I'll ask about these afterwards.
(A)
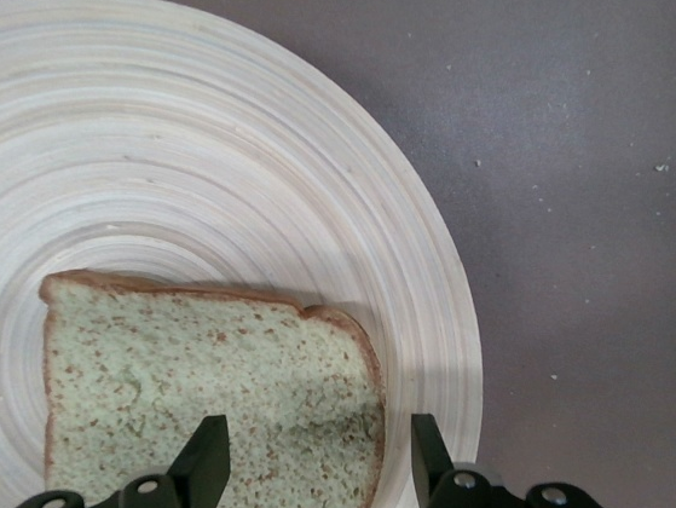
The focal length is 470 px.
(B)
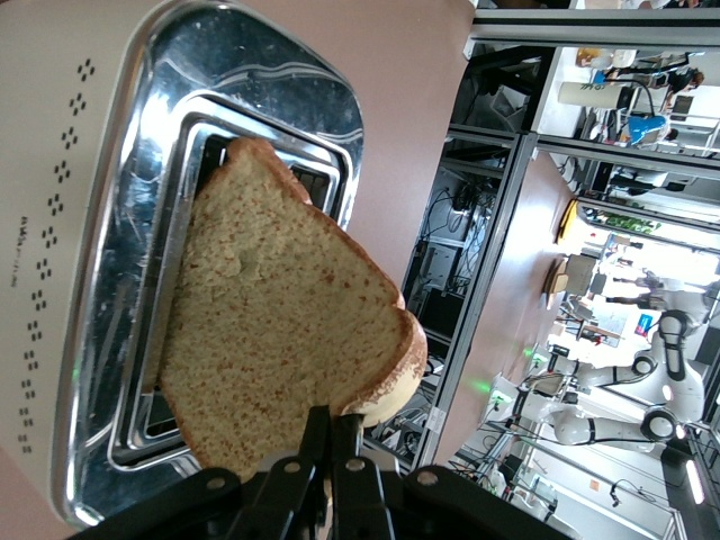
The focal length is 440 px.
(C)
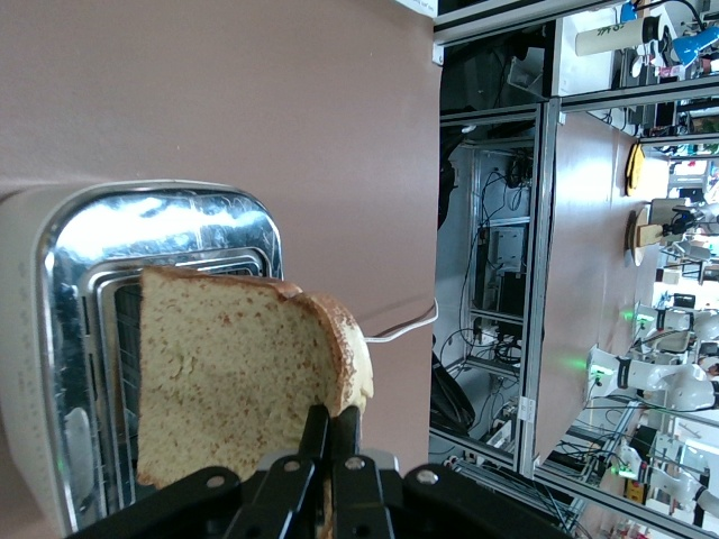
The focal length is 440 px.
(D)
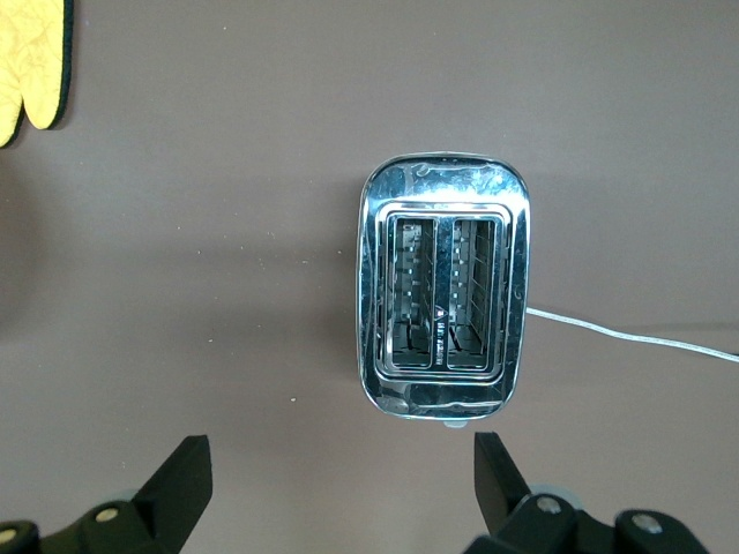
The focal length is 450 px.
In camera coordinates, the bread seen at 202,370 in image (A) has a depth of 18 cm.
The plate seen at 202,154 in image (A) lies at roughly 18 cm from the camera.
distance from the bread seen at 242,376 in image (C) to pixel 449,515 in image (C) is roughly 11 cm
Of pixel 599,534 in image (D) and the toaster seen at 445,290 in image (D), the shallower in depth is pixel 599,534 in image (D).
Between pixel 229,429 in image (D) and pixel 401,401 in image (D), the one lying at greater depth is pixel 229,429 in image (D).
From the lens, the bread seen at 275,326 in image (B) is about 18 cm away.
